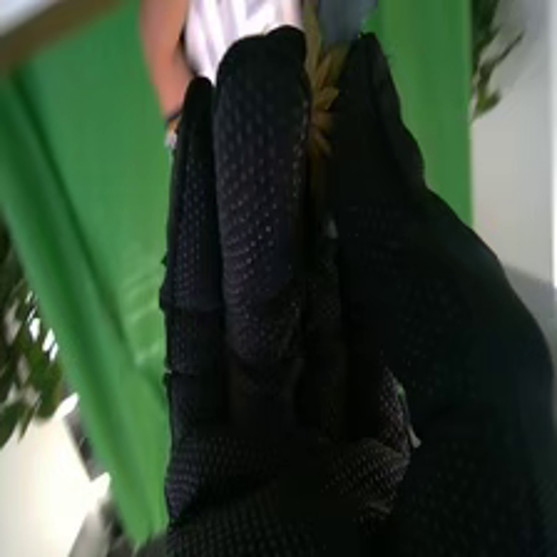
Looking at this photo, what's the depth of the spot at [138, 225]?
114.0 cm
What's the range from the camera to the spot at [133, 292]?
119.9 cm
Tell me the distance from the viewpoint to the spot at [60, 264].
112.4 cm
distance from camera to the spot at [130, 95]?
102.9 cm
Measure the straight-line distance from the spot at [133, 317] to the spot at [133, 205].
28.9 cm
